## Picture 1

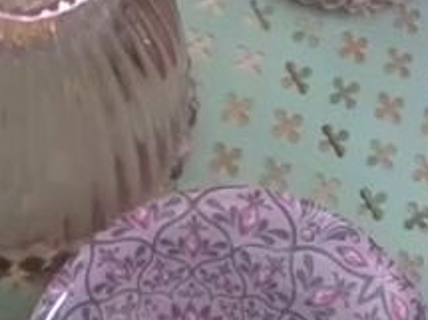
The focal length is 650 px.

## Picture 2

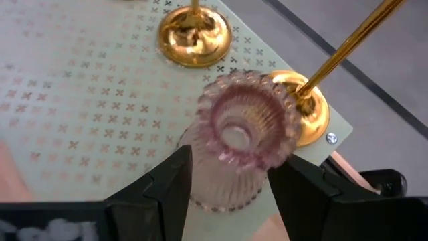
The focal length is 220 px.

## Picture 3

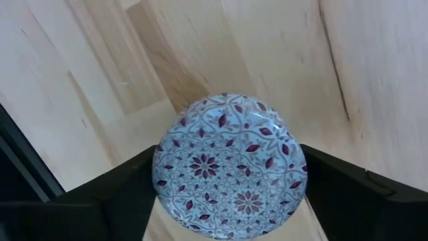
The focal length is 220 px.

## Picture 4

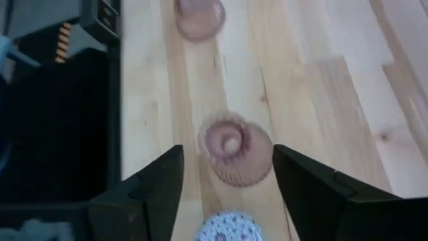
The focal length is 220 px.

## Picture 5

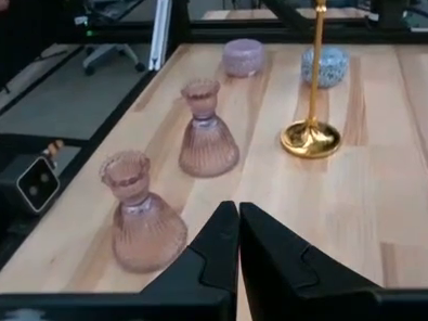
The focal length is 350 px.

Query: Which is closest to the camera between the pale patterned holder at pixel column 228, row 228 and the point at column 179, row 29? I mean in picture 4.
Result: The pale patterned holder at pixel column 228, row 228 is nearer.
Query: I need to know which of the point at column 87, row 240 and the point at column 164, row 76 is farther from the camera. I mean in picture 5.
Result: The point at column 164, row 76 is deeper.
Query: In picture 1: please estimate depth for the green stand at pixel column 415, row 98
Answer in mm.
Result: It's 150 mm away.
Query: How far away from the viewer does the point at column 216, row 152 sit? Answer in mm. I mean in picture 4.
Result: The point at column 216, row 152 sits about 238 mm away.
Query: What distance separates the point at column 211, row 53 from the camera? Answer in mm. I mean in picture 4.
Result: 277 mm from the camera.
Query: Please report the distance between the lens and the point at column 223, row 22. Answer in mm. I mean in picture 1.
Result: The depth is 141 mm.
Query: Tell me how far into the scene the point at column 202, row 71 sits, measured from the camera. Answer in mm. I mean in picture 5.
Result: 566 mm or so.
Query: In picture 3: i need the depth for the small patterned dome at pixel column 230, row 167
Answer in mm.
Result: Around 80 mm.
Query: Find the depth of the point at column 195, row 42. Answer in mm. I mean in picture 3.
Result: 106 mm.
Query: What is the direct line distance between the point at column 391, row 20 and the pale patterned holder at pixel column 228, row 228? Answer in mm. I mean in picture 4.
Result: roughly 269 mm
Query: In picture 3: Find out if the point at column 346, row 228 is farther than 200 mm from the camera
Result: no
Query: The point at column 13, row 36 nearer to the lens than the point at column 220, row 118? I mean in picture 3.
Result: no
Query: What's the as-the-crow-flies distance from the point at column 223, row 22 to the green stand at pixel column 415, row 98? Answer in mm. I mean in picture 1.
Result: I'd say 46 mm.
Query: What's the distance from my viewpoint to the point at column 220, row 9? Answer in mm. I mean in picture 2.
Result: The point at column 220, row 9 sits about 201 mm away.
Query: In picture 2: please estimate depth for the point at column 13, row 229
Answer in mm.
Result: It's about 33 mm away.
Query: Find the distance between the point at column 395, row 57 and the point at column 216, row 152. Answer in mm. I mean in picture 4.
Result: I'd say 209 mm.
